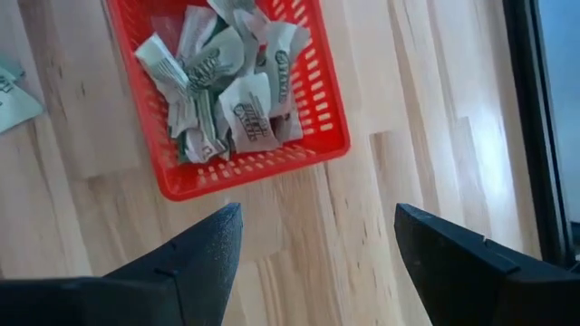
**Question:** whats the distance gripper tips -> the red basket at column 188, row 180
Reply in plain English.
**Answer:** Estimated at 9.8cm.

